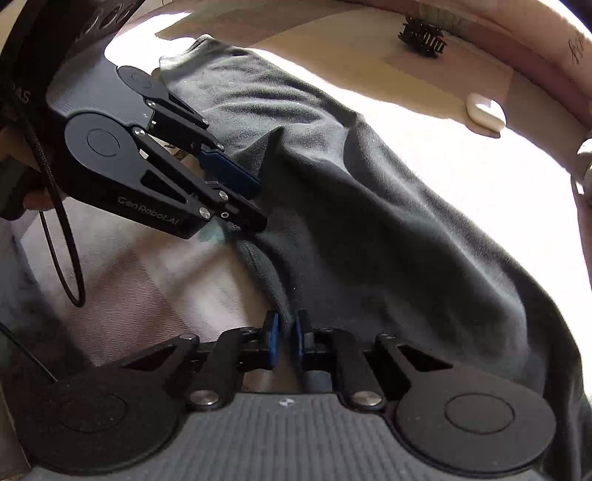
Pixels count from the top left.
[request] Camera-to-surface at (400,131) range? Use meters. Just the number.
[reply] 0.206
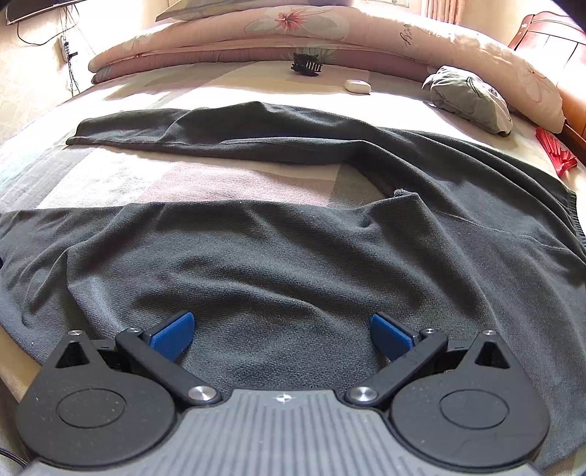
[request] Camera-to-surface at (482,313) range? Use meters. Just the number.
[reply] 0.137
